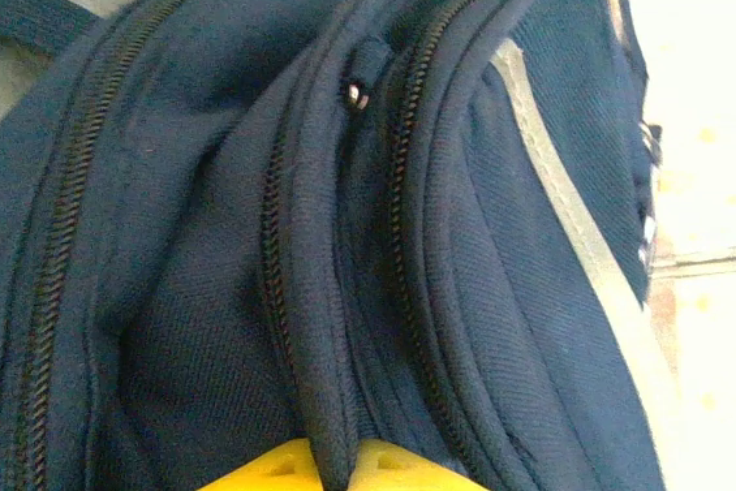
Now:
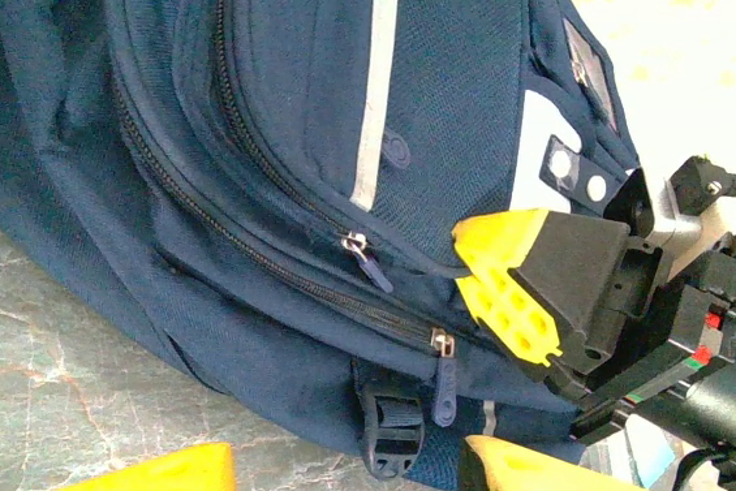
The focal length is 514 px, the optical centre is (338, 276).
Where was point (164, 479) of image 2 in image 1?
on the gripper
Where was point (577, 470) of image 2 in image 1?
on the gripper
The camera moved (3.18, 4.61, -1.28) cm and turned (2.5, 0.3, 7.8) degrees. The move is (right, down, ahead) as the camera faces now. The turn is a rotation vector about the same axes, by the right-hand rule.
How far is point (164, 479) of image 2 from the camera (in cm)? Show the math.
Same point in image 1: it moves with the camera, so can't triangulate
Estimated depth ≈ 7.6 cm
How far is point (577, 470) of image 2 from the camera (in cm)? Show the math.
Same point in image 1: it moves with the camera, so can't triangulate
Estimated depth ≈ 7.6 cm
